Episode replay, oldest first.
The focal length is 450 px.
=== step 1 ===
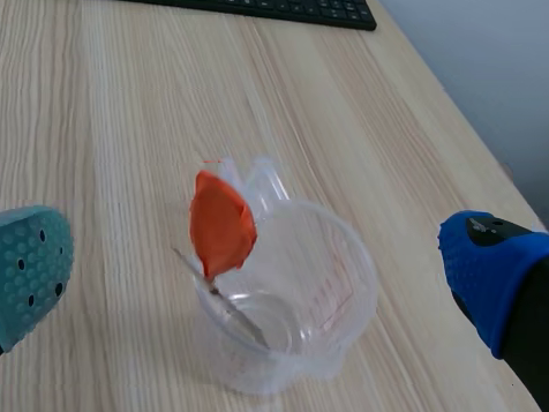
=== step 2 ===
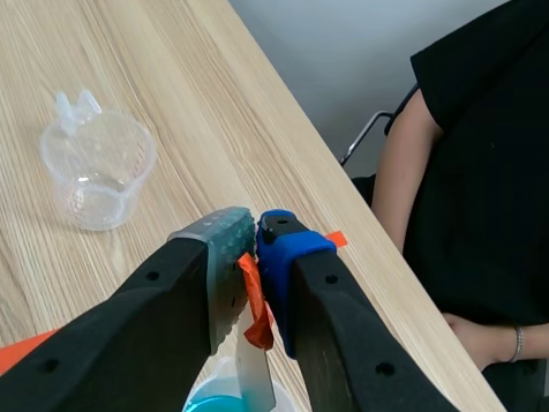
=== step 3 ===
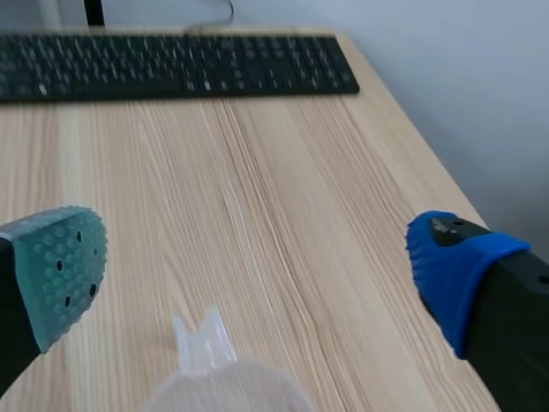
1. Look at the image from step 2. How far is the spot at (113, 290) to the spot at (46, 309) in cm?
It comes to 5.6 centimeters.
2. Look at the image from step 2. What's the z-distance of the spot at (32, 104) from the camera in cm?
Its depth is about 50.4 centimeters.
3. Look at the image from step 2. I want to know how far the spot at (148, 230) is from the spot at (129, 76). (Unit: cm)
Approximately 22.3 centimeters.
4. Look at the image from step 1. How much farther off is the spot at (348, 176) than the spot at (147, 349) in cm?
It's 13.4 centimeters deeper.
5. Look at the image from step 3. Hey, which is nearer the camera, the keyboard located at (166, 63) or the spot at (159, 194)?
The spot at (159, 194) is closest.
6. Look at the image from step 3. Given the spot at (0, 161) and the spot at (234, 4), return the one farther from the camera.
The farther one is the spot at (234, 4).
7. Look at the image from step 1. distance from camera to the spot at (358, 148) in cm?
42.7 centimeters, roughly.
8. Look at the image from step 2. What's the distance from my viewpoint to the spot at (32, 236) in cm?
I'd estimate 42.3 centimeters.
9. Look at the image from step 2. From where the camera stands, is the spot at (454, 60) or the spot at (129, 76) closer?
The closer one is the spot at (129, 76).
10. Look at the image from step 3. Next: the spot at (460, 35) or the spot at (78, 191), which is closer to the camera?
The closer one is the spot at (78, 191).
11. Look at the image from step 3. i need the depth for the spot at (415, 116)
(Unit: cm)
Roughly 69.8 centimeters.
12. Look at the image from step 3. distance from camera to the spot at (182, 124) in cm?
About 48.7 centimeters from the camera.
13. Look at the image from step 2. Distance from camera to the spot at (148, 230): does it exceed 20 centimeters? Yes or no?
Yes.
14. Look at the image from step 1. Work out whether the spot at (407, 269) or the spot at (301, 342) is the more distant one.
That's the spot at (407, 269).
